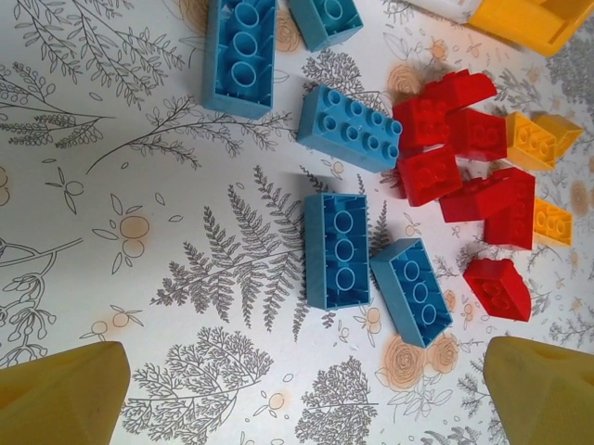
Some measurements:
- Which half of the picture would contain the blue rectangular plastic brick at (403,271), left or right, after a flip that keeps the left and right edges where they are?
(a) left
(b) right
- b
- The blue rectangular plastic brick at (403,271) would fall on which page of a book spread, left or right, if the image is printed as-is?
(a) left
(b) right
- b
- A scanner reads this picture one horizontal line at a time, beginning with the top line. Which of the small blue plastic brick at (327,22) or the blue rectangular plastic brick at (403,271) does it reach first?
(a) the small blue plastic brick
(b) the blue rectangular plastic brick
- a
- If the items were listed from top to bottom as they appear in the image, would the small blue plastic brick at (327,22) come after the blue rectangular plastic brick at (403,271)?
(a) no
(b) yes
- a
